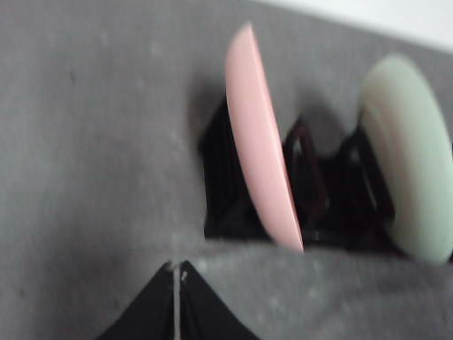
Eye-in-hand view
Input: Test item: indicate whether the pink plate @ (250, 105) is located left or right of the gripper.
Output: Right.
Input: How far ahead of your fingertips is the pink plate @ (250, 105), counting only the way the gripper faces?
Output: Approximately 7.1 inches.
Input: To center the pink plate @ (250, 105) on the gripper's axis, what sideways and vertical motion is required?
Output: Right 2.0 inches; up 0.8 inches.
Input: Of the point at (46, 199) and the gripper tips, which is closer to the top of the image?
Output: The point at (46, 199).
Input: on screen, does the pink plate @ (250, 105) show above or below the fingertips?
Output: Above.
